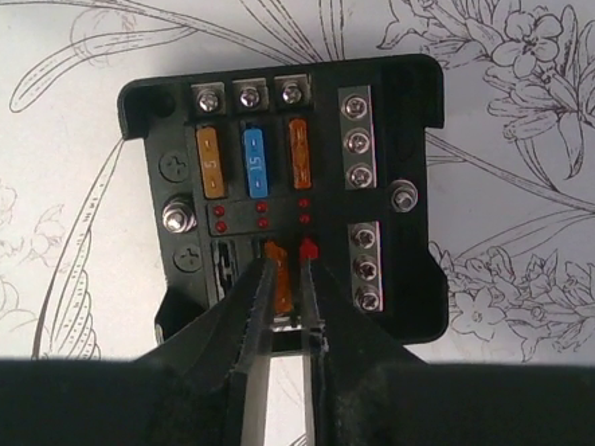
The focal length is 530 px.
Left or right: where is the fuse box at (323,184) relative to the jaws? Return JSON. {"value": "right"}
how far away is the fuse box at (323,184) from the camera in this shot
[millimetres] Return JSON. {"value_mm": 154}
